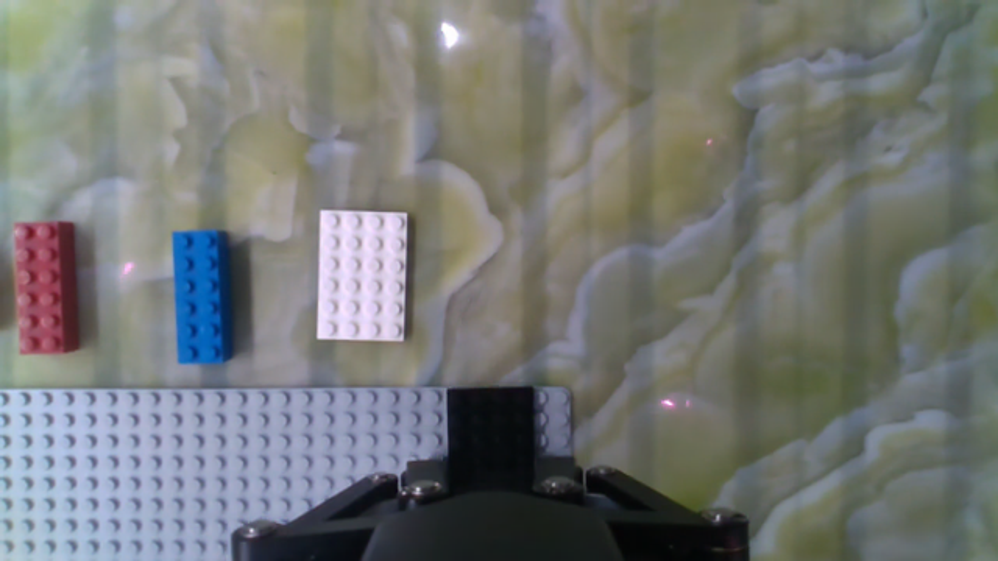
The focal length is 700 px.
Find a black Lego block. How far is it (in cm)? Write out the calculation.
Pixel: (491, 419)
Opposite edges: (447, 440), (534, 438)
Size in pixels = √((534 - 447)² + (440 - 438)²) = 87 px
Physical size ≈ 3.0 cm
Distance from the camera = focal length · physical size / size in pixels = 700 · 3.0 / 87 = 24.1 cm
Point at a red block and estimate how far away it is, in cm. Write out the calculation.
Pixel: (46, 287)
Opposite edges: (43, 221), (49, 352)
Size in pixels = √((49 - 43)² + (352 - 221)²) = 131 px
Physical size ≈ 4.6 cm
Distance from the camera = focal length · physical size / size in pixels = 700 · 4.6 / 131 = 24.6 cm
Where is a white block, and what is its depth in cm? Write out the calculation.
Pixel: (364, 273)
Opposite edges: (362, 339), (365, 210)
Size in pixels = √((365 - 362)² + (339 - 210)²) = 129 px
Physical size ≈ 4.8 cm
Distance from the camera = focal length · physical size / size in pixels = 700 · 4.8 / 129 = 26.0 cm
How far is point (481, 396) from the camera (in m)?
0.254
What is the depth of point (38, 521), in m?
0.262
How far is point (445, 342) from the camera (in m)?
0.264
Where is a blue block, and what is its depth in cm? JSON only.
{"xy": [205, 293], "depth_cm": 25.2}
